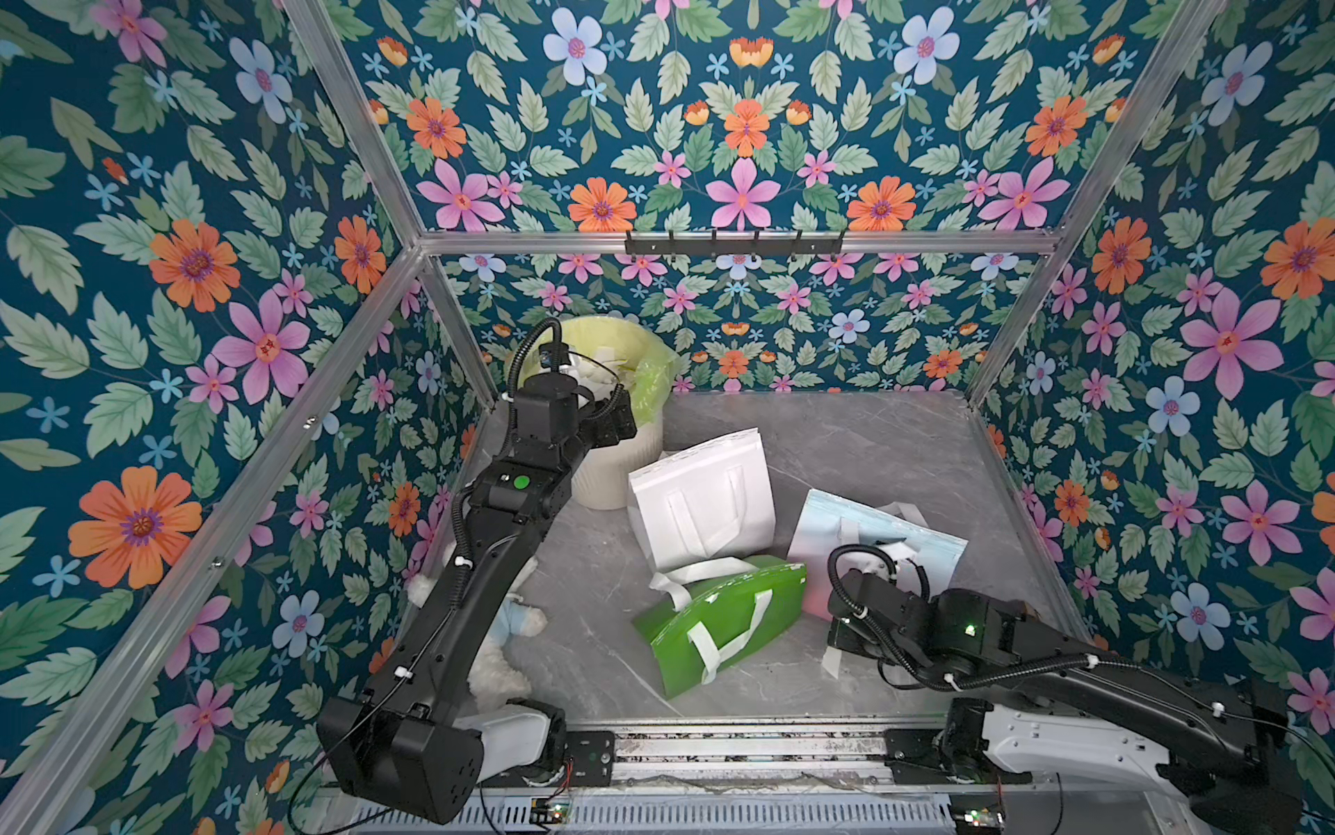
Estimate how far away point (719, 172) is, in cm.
86.4
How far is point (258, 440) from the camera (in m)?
0.641
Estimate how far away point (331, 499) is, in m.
0.774
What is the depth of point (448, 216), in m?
0.924
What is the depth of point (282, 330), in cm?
67.9
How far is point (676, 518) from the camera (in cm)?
82.5
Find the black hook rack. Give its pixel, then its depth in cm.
(671, 247), 93.5 cm
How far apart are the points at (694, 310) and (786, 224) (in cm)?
25.8
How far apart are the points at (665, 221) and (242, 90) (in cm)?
58.1
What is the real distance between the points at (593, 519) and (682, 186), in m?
0.639
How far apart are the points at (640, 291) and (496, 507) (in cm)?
67.7
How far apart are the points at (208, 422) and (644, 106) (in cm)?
71.5
